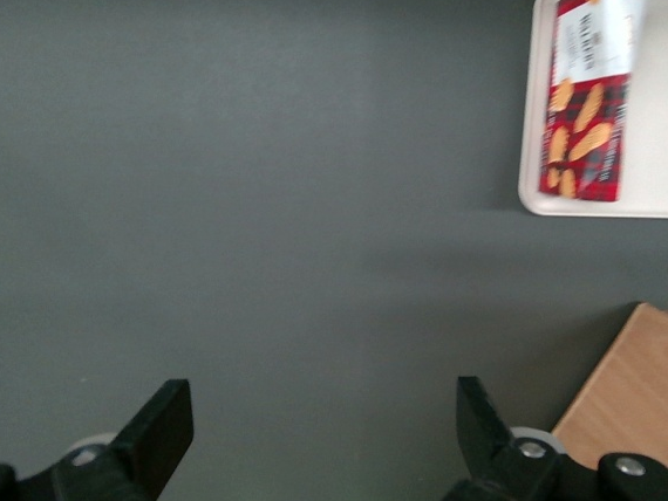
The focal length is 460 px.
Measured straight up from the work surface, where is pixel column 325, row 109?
0.0 centimetres.

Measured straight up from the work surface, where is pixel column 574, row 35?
3.9 centimetres.

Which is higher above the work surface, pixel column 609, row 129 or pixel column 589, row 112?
Pixel column 609, row 129.

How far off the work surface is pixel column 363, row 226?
0.0 centimetres.

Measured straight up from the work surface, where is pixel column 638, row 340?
4.2 centimetres.

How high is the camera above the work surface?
55.3 centimetres.

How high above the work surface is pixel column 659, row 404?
11.6 centimetres.

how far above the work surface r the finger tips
40.5 centimetres.

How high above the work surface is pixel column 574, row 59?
4.0 centimetres.

